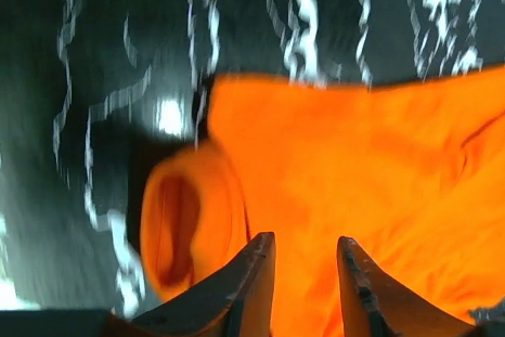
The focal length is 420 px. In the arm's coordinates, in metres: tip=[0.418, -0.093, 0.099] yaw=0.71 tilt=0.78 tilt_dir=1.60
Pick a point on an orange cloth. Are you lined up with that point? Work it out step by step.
Orange cloth: pixel (465, 180)
Spot straight below the gripper: (244, 206)
Offset right in the picture: about 0.178 m
Offset up in the picture: about -0.014 m (measured parallel to the ground, though from here the point appears above the landing spot)
Picture right, in the arm's axes = (cos(yaw), sin(yaw)) = (cos(0.71), sin(0.71)) = (0.758, 0.652)
Picture up, in the arm's axes = (-sin(yaw), cos(yaw)) = (-0.652, 0.758)
Move = offset right * picture right + offset up * picture up = 0.178 * (0.758, 0.652) + (-0.014) * (-0.652, 0.758) = (0.144, 0.105) m
Goal = tip + move = (0.418, -0.093) + (0.144, 0.105) = (0.562, 0.012) m
Length of the move = sqrt(0.144^2 + 0.105^2) = 0.178 m
Lined up (within 0.02 m)? 0.178 >= 0.02, so no
